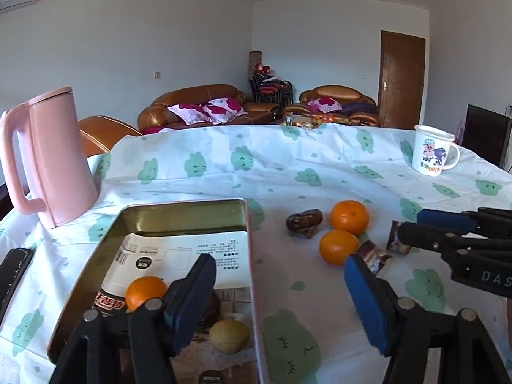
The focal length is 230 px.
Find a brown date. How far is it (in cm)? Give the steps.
Position in the image: (304, 220)
Opposite edges: (287, 229), (322, 220)
Apparent size = √((322 - 287)² + (229 - 220)²) = 36 px
Real size ≈ 4.0 cm
Distance from the camera = focal length · real size / apparent size = 230 · 4.0 / 36 = 25.6 cm
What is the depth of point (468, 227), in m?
0.148
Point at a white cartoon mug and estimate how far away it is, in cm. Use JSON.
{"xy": [434, 151], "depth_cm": 40.5}
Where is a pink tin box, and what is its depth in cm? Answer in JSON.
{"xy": [235, 372], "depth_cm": 12.5}
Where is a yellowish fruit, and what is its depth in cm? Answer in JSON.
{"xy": [229, 335], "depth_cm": 13.0}
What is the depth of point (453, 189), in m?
0.380
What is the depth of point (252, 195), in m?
0.344
